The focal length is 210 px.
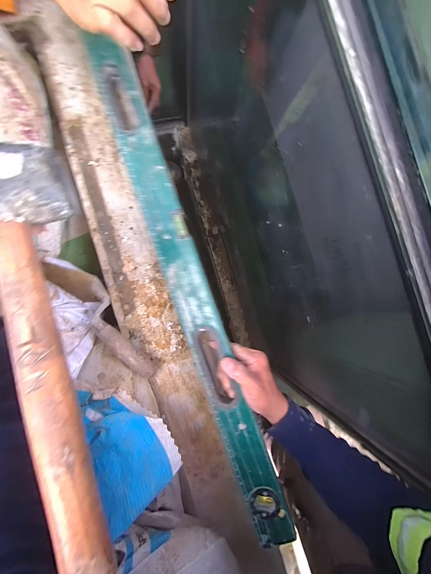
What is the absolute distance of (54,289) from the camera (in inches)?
14.12

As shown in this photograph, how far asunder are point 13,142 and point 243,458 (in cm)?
44.4

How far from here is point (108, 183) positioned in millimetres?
375

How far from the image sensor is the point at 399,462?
37.5cm

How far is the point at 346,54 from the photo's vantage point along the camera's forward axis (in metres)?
0.26

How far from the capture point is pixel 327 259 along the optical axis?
0.79 metres

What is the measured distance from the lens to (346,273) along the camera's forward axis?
0.73m

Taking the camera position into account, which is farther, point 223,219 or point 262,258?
point 223,219

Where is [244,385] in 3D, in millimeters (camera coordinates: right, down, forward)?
(42, 141, 307)

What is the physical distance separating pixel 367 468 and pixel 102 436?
385 mm

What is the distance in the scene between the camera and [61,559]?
0.14 m

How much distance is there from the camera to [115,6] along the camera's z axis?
225 millimetres

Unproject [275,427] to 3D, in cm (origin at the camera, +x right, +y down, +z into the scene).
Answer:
(9.5, 22.2, 33.8)

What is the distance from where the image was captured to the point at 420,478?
0.34 m

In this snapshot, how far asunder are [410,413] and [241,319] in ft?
2.46

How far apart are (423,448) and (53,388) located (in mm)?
755

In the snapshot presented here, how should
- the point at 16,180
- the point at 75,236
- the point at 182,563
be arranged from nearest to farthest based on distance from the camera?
the point at 16,180 < the point at 182,563 < the point at 75,236

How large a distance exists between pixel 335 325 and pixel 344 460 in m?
0.54

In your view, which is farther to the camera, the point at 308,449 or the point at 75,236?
the point at 75,236

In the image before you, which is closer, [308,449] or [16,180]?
[16,180]

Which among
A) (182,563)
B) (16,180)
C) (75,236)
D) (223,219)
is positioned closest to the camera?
(16,180)

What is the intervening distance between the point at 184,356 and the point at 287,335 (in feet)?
2.19

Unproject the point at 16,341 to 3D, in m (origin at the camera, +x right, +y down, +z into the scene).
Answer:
(-0.143, 0.039, 0.154)
